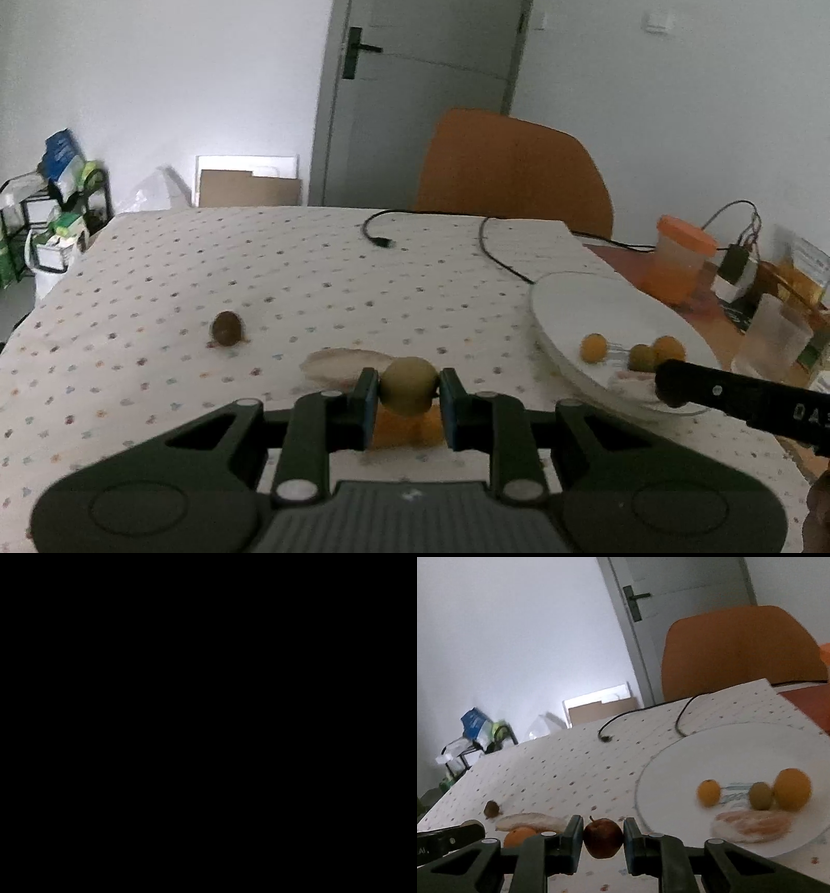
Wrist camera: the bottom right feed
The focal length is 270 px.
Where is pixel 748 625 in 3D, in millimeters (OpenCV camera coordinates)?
(347, -284, 677)

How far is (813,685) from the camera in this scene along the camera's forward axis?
45.6 cm

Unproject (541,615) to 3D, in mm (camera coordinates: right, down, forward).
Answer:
(-513, -714, 1622)

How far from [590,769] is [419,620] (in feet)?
7.299

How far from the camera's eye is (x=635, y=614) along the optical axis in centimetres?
155.8

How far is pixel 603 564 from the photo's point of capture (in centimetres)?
145.0

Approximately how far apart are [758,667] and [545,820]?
665 millimetres

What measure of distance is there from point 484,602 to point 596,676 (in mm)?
961

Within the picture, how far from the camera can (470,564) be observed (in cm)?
149.5

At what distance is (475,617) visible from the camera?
5.401ft

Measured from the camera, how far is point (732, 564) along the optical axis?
137.6 centimetres

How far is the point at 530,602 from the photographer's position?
1592 millimetres

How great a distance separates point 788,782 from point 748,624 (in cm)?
61.4

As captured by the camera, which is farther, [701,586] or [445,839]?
[701,586]

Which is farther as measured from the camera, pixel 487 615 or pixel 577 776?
pixel 487 615

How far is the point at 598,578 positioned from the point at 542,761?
141.0cm

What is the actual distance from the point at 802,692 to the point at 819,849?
1.212ft

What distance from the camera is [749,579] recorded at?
138.6 centimetres

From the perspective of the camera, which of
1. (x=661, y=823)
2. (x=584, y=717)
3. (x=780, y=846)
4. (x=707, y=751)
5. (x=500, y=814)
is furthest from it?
(x=584, y=717)

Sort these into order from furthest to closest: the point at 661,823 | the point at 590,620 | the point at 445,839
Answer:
1. the point at 590,620
2. the point at 661,823
3. the point at 445,839

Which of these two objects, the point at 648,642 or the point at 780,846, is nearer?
the point at 780,846

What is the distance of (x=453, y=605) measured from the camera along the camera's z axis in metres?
1.611

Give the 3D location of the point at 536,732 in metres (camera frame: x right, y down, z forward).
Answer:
(-0.542, 0.039, 1.677)
